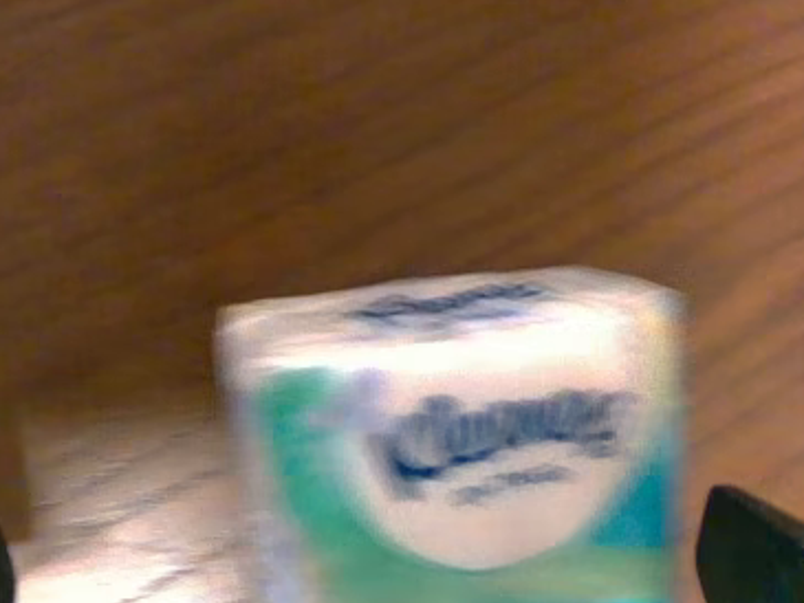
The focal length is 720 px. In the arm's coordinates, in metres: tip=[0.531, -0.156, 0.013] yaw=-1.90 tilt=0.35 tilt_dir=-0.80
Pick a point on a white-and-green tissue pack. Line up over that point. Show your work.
White-and-green tissue pack: pixel (459, 403)
Where the gripper would land: (335, 567)
Gap right in the image ≈ 0.011 m
Gap up in the image ≈ 0.026 m
Image right, in the arm's axes = (cos(yaw), sin(yaw)) = (cos(-1.90), sin(-1.90)) = (-0.323, -0.946)
Image up, in the arm's axes = (-sin(yaw), cos(yaw)) = (0.946, -0.323)
Move = gap right × image right + gap up × image up = 0.011 × (-0.323, -0.946) + 0.026 × (0.946, -0.323) = (0.021, -0.019) m
Goal = tip + move = (0.531, -0.156) + (0.021, -0.019) = (0.552, -0.175) m
Length of the move = √(0.021² + (-0.019)²) = 0.028 m
Lined up to begin with (within 0.02 m)? 0.028 ≥ 0.02, so no
